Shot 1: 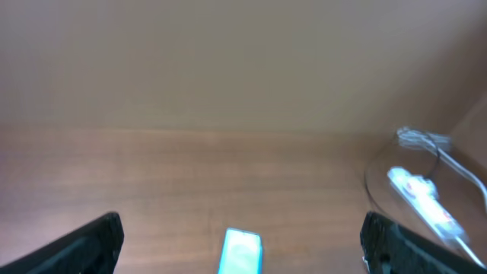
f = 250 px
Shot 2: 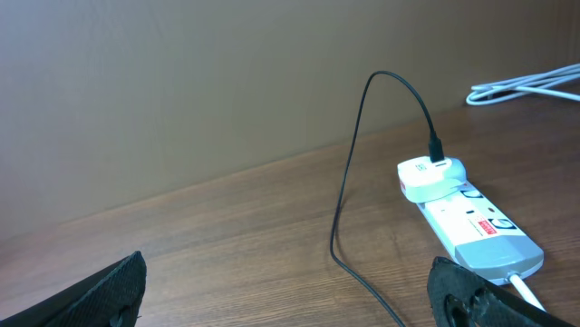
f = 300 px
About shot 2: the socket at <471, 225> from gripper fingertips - 27.0 cm
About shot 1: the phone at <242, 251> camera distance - 45.5 cm
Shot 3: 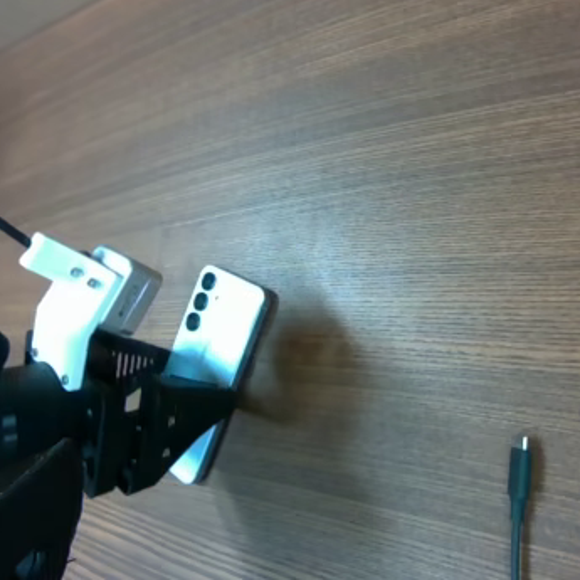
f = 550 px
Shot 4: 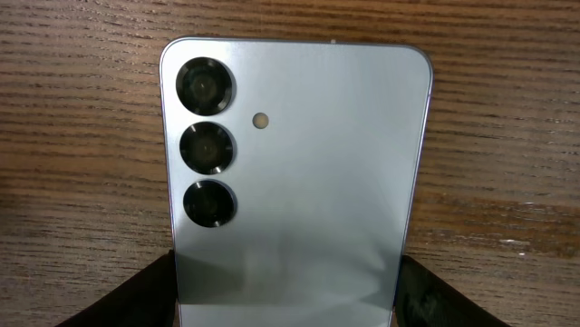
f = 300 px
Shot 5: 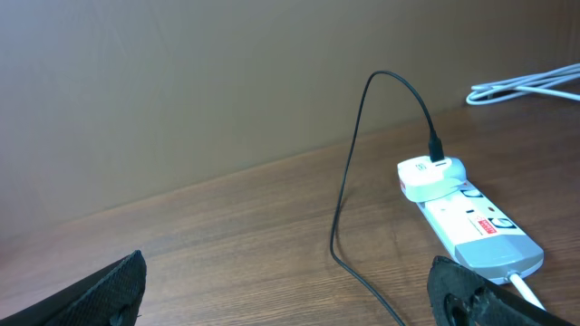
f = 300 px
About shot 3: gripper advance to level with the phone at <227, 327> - 25.6 cm
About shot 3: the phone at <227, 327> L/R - left
